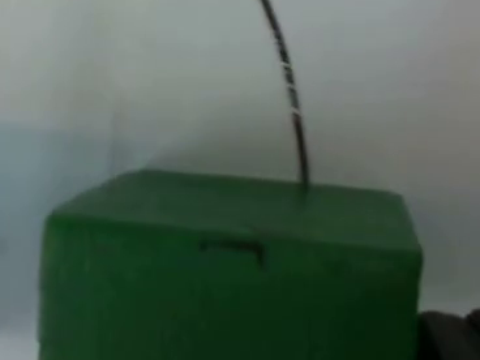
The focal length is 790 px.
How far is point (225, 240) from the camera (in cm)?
10.1
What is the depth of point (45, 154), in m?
0.161
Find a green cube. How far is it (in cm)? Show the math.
Location: (225, 311)
Endpoints: (42, 306), (415, 315)
Apparent span = √((415 − 42)² + (315 − 306)²) = 373 px
Actual span ≈ 4.7 cm
Distance = focal length × actual span / apparent span = 790 × 4.7 / 373 = 10.0 cm
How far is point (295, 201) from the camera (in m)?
0.128
